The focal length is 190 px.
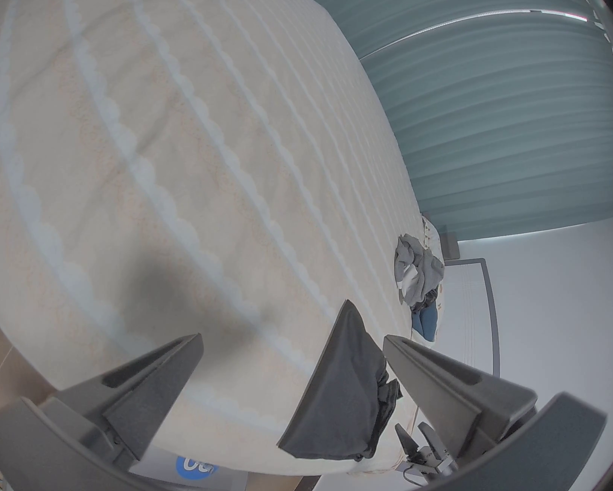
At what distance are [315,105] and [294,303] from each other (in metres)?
0.33

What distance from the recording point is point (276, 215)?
0.659 ft

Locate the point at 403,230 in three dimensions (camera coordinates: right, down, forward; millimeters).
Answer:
(358, -54, 688)

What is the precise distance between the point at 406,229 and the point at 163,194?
80.3cm

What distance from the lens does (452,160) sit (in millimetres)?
1218

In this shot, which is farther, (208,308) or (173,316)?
(208,308)

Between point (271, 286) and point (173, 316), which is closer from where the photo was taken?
point (173, 316)

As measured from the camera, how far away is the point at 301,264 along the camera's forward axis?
22.4 cm

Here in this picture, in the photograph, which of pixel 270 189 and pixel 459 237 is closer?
pixel 270 189

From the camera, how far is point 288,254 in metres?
0.21

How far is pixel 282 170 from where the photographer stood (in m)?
0.21

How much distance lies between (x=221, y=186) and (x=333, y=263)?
0.18 m

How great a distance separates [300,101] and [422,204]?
1.66 metres

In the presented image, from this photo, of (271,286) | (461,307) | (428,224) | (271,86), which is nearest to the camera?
(271,286)

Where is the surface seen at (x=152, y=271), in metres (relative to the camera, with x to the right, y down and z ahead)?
(-0.099, 0.017, 0.104)

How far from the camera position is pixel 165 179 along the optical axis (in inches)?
4.53

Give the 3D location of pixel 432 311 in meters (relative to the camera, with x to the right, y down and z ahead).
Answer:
(0.493, 0.253, 0.671)

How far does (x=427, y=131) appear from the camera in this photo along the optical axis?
118.0 cm

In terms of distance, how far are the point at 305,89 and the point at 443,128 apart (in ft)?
4.61

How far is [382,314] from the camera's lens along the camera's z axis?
42.0 centimetres

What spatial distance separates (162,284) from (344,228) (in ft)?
0.87

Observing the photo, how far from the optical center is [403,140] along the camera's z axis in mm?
1304

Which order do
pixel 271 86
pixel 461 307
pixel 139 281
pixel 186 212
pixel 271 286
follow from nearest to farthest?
pixel 139 281, pixel 186 212, pixel 271 286, pixel 271 86, pixel 461 307
